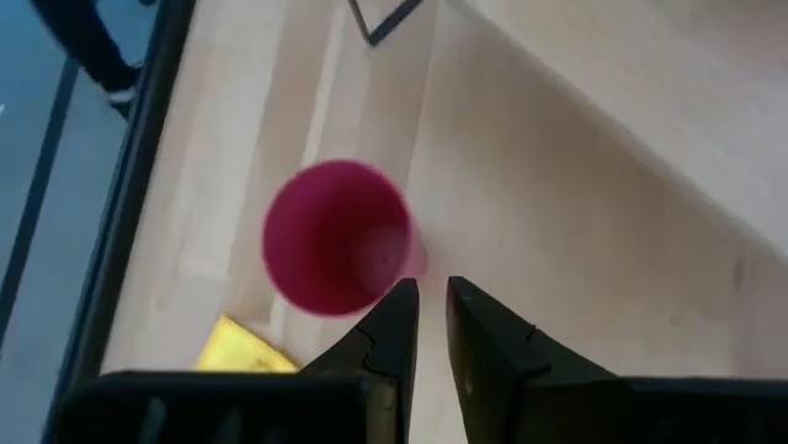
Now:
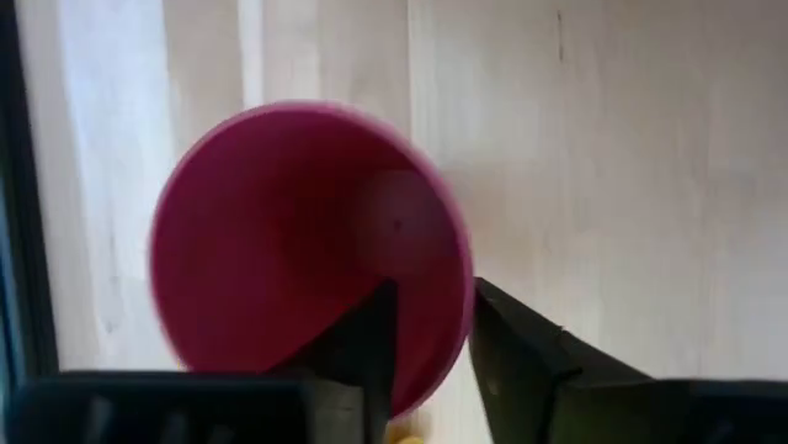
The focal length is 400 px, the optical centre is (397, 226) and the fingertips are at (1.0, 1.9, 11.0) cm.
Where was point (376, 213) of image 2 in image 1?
[371, 248]
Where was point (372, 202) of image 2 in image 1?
[370, 241]
